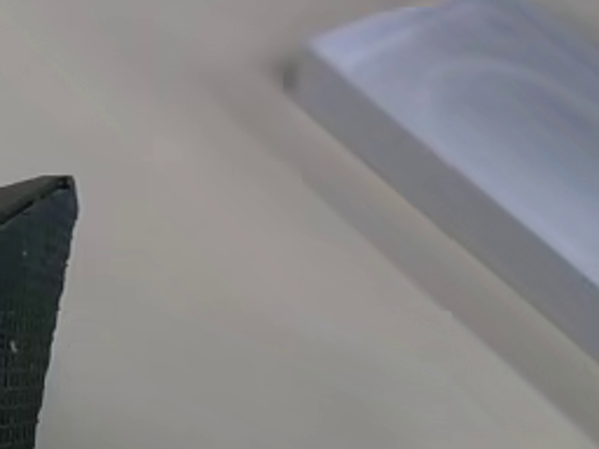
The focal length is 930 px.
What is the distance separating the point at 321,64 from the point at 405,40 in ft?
0.143

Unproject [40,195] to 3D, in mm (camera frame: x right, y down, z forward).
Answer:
(-26, -3, 94)

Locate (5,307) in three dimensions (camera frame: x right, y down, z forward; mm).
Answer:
(-26, 7, 82)

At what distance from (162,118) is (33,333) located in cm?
17.3

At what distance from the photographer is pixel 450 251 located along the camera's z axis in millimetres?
251

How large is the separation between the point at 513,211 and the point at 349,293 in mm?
48

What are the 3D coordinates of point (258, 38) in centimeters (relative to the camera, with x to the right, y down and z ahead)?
(-1.3, -6.0, 29.3)

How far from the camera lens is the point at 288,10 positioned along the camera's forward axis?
0.308m

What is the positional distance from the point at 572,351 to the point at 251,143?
0.334 feet

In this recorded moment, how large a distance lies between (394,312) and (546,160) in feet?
0.273

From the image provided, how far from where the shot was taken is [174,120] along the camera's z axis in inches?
10.21

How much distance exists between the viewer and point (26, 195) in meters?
0.091

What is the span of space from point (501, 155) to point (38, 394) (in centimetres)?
20.8

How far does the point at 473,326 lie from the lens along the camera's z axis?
0.769ft

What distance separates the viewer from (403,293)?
0.236 meters

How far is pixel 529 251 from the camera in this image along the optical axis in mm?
238

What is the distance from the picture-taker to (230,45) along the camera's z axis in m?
0.288

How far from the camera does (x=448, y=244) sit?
0.252m
